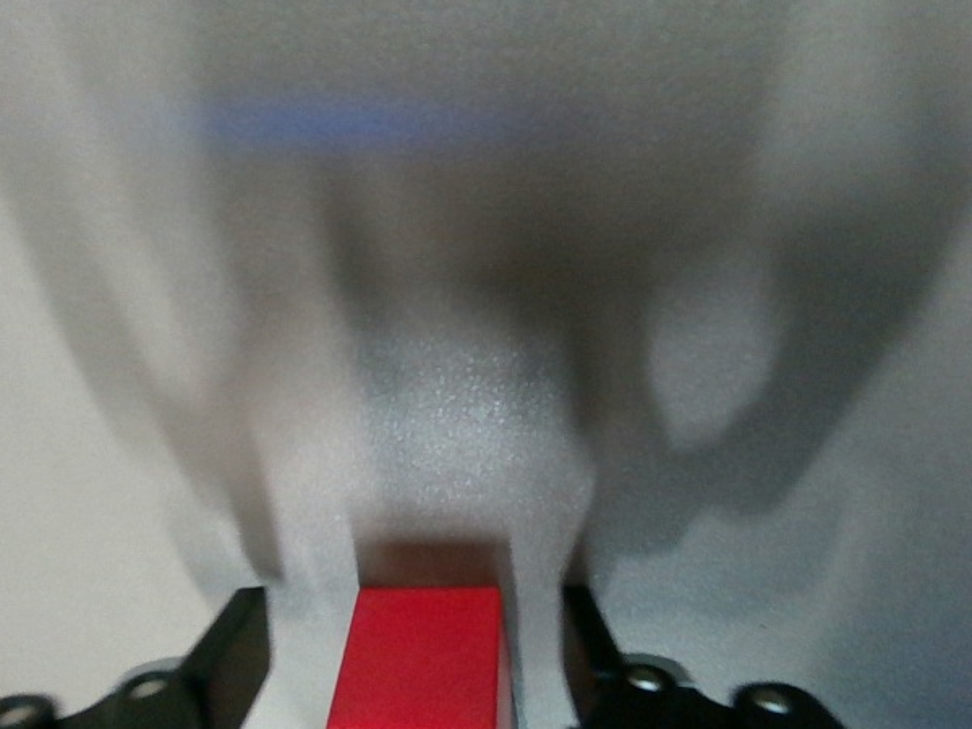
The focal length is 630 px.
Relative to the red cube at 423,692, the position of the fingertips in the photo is higher.
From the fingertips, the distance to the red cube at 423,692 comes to 3.3 cm.
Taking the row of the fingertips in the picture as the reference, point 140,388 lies above it.
